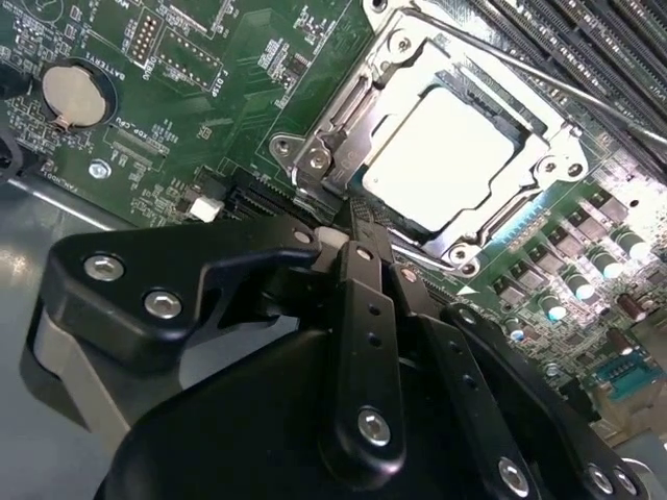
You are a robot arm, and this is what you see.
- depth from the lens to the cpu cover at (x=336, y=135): 143 mm.
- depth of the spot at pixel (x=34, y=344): 74 mm.
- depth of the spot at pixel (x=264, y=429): 62 mm.
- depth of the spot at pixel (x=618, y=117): 138 mm.
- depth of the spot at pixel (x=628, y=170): 154 mm.
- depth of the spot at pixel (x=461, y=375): 84 mm.
